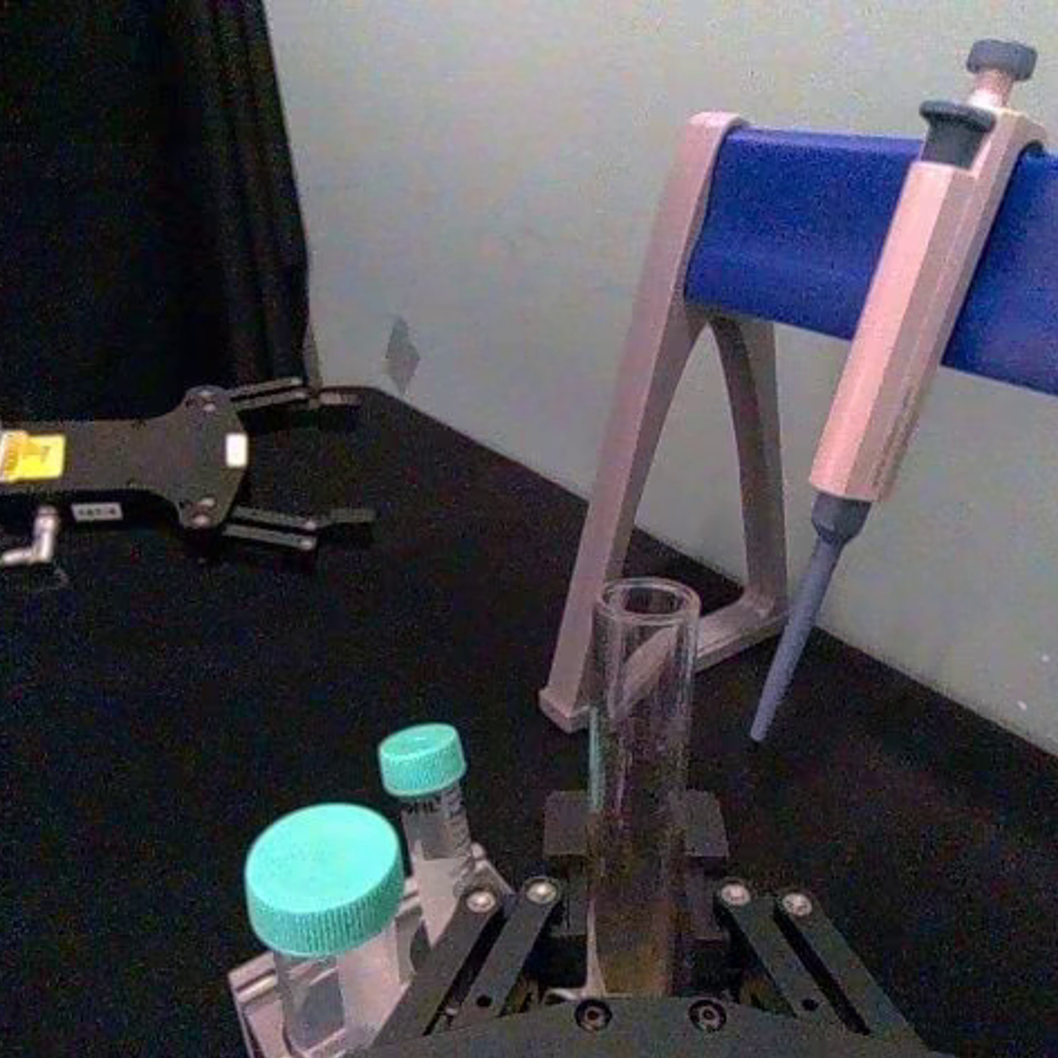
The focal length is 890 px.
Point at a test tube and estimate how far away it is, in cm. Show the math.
Position in the image: (323, 868)
Edges: (264, 944), (396, 931)
Span in pixels = sqrt((396 - 264)^2 + (944 - 931)^2) = 133 px
Actual span ≈ 2.8 cm
Depth = focal length * actual span / span in pixels = 890 * 2.8 / 133 = 18.7 cm
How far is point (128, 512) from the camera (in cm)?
36.4
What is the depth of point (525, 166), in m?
0.626
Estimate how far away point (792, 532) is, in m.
0.514
